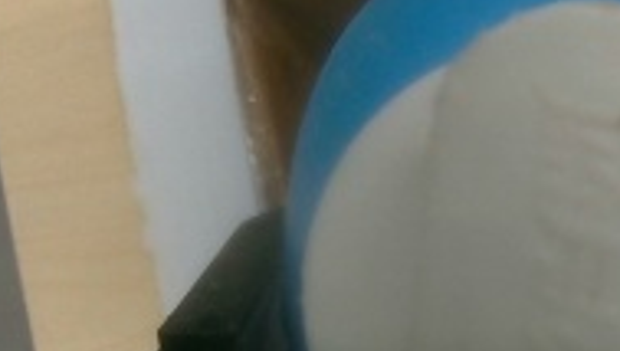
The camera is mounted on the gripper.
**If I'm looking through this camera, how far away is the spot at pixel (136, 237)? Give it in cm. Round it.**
The spot at pixel (136, 237) sits about 37 cm away.

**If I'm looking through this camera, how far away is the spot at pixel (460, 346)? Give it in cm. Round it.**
The spot at pixel (460, 346) sits about 6 cm away.

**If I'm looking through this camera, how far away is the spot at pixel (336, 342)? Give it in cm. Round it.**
The spot at pixel (336, 342) sits about 7 cm away.

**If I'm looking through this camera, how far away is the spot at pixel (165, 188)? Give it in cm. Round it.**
The spot at pixel (165, 188) sits about 36 cm away.

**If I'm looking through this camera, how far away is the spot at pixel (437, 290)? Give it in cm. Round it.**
The spot at pixel (437, 290) sits about 6 cm away.

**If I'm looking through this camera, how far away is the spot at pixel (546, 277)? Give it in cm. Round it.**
The spot at pixel (546, 277) sits about 6 cm away.

